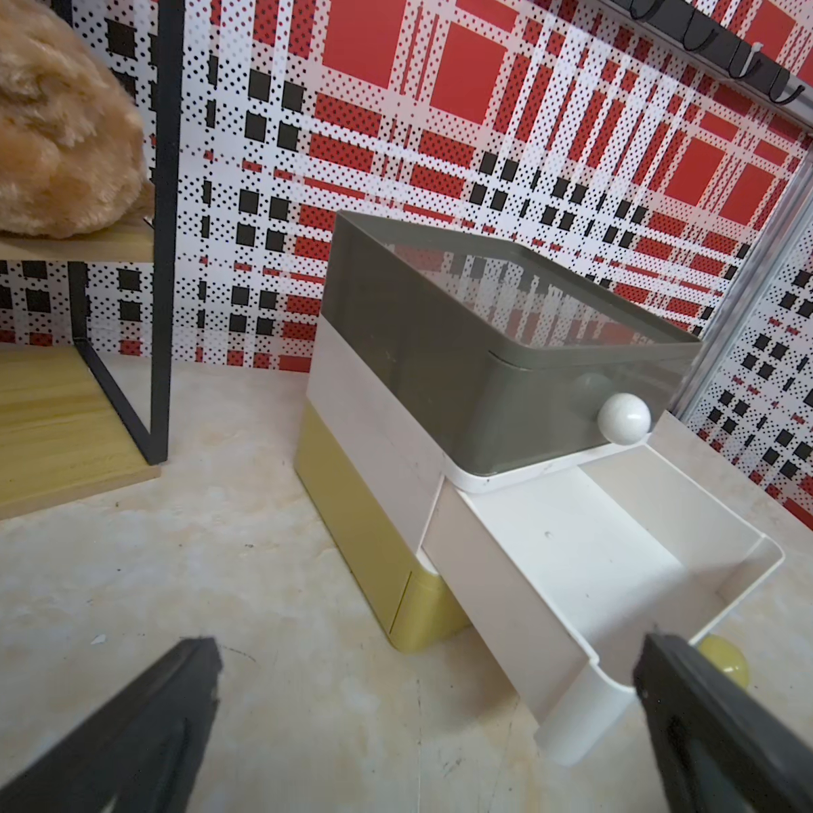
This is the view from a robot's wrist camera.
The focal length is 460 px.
1. Along the tool's pointing axis, how far past the tip is the white knob? Roughly is fine.
17 centimetres
2. Operator check: the white knob left or right of TCP?
right
